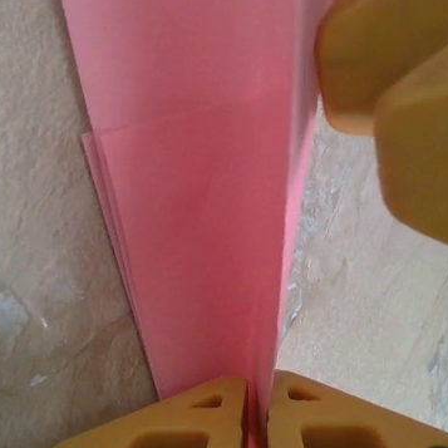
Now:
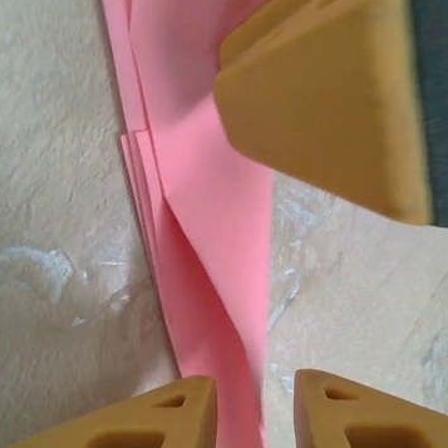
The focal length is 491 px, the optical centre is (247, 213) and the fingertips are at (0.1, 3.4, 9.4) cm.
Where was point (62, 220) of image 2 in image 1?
[9, 253]
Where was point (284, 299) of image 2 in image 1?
[286, 320]
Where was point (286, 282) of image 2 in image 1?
[288, 300]
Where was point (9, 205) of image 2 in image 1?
out of view
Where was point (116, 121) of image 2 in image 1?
[76, 118]
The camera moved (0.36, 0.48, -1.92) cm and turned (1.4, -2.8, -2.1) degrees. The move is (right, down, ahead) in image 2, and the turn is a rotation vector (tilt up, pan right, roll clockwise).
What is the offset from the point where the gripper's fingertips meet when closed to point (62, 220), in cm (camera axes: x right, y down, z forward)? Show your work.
Same point in image 1: (9, 253)
Lens distortion: small
Without the rotation = (9, 253) rotated by (-1.4, 2.8, 2.1) degrees = (36, 256)
Disparity in y = 256 - 220 = 36 px
Pixels from centre = 256 - 213 = 43 px
Depth = (focal length · move down - pixels from centre · move ahead) / disparity = (491 · 0.48 - 43 · (-1.92)) / 36 = (235.68 - (-82.56)) / 36 = 318.24 / 36 = 8.8 cm
Right of the camera = (x - centre x) · depth / focal length = (62 - 247) · 8.8 / 491 = -3.3 cm
Down from the camera = (y - centre y) · depth / focal length = (220 - 213) · 8.8 / 491 = 0.1 cm
Offset = (right, down, depth) - fingertips = (-3.3, 0.1, 8.8) - (0.1, 3.4, 9.4) = (-3.4, -3.3, -0.6) cm
If I closed now, would that point be between the fingertips? no
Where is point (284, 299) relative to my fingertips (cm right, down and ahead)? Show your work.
Same point in image 1: (286, 320)
Lens distortion: small
Without the rotation = (286, 320) rotated by (-1.4, 2.8, 2.1) degrees = (306, 335)
Disparity in y = 335 - 299 = 36 px
Pixels from centre = 335 - 213 = 122 px
Depth = (focal length · move down - pixels from centre · move ahead) / disparity = (491 · 0.48 - 122 · (-1.92)) / 36 = (235.68 - (-234.24)) / 36 = 469.92 / 36 = 13.1 cm
Right of the camera = (x - centre x) · depth / focal length = (284 - 247) · 13.1 / 491 = 1.0 cm
Down from the camera = (y - centre y) · depth / focal length = (299 - 213) · 13.1 / 491 = 2.3 cm
Offset = (right, down, depth) - fingertips = (1.0, 2.3, 13.1) - (0.1, 3.4, 9.4) = (0.9, -1.1, 3.7) cm
If I closed now, would that point be between the fingertips? no
